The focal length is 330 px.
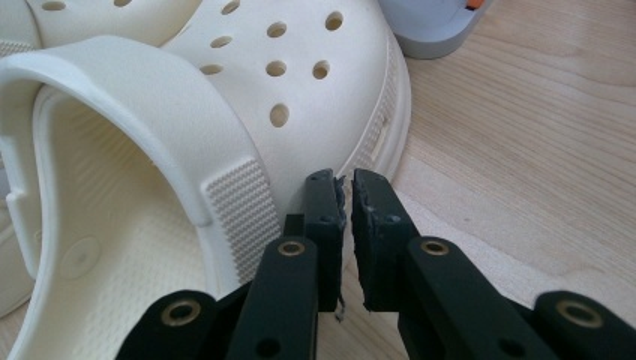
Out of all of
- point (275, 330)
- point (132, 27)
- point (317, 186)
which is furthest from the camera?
point (132, 27)

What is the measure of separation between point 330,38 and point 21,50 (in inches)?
4.66

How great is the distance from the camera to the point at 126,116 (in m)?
0.07

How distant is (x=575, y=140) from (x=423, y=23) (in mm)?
94

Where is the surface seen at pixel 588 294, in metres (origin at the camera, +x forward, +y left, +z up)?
(0.126, -0.106, -0.045)

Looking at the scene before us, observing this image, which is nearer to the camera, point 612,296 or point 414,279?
point 414,279

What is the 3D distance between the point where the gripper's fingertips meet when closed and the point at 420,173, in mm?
62

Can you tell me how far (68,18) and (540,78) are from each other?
0.22 meters

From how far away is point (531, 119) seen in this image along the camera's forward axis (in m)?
0.16

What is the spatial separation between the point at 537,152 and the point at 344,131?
104 millimetres

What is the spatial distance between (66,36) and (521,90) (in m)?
0.21

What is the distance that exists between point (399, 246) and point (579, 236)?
108 millimetres

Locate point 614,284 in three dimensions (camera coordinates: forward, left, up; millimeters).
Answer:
(126, -115, -41)

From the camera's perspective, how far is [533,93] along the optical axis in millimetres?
161

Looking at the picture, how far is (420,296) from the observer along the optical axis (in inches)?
2.46

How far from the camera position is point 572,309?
5.5 cm

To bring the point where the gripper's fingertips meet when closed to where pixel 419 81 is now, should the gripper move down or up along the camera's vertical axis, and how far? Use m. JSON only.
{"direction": "up", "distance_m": 0.060}

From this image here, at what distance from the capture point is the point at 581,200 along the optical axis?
0.14 m

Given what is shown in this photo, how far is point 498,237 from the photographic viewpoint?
0.461 ft

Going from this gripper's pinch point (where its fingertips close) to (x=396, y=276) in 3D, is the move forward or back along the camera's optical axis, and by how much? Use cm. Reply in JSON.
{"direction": "back", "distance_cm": 3.6}

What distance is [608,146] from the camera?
0.476ft

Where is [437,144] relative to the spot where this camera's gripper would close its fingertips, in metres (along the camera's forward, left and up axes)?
(0.049, -0.051, 0.024)

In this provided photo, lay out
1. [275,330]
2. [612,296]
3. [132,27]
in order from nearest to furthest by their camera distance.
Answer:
[275,330] → [612,296] → [132,27]

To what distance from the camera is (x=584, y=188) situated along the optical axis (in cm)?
14.1

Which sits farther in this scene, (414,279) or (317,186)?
(317,186)

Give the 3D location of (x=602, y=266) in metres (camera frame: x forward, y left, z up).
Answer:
(0.129, -0.113, -0.035)
